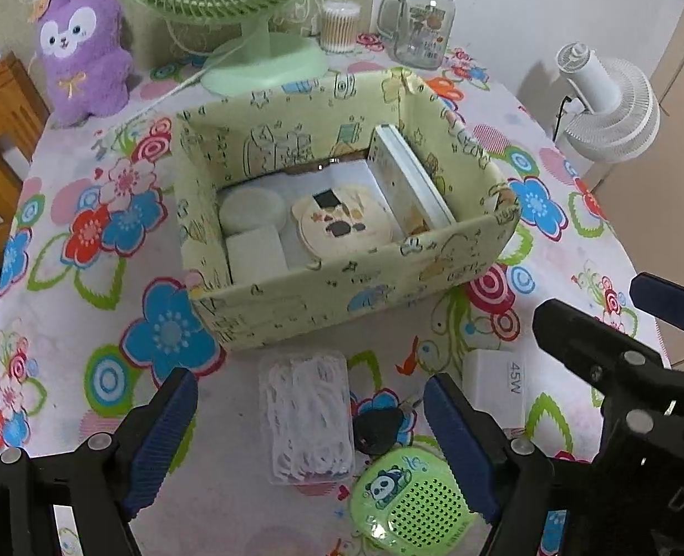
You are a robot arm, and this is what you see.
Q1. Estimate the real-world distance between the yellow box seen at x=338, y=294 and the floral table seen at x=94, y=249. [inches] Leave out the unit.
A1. 10

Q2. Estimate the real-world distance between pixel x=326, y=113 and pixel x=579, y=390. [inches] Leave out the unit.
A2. 13

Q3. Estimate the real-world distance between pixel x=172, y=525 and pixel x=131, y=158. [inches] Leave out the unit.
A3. 14

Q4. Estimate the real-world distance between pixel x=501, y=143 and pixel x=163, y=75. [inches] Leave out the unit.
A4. 19

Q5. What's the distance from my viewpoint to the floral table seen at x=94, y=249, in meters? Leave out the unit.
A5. 0.26

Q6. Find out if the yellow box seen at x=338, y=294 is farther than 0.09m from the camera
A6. yes

